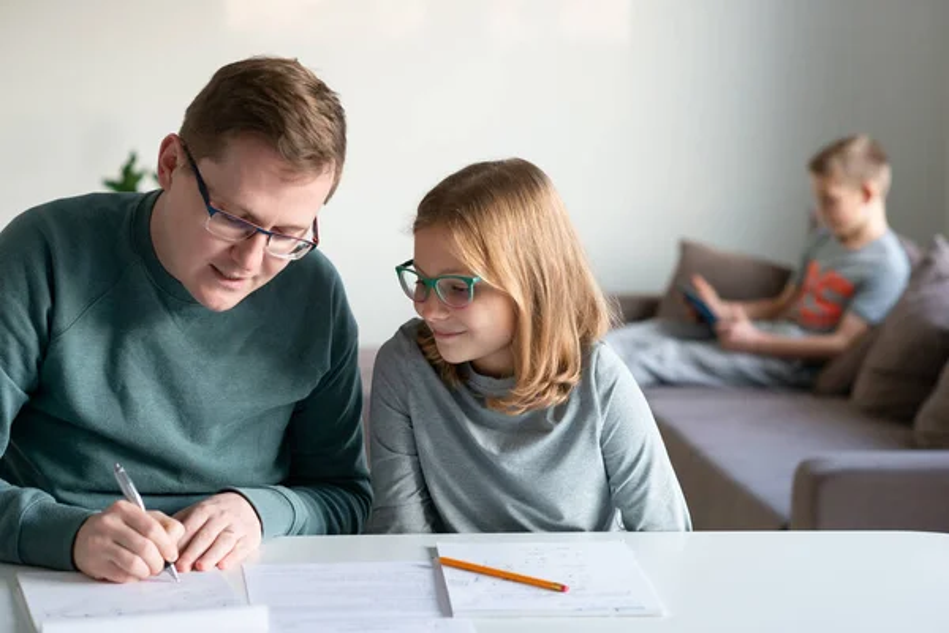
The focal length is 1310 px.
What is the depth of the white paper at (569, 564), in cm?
140.7
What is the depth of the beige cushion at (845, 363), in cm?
368.0
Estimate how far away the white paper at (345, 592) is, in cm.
137.2
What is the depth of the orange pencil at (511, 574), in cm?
141.4
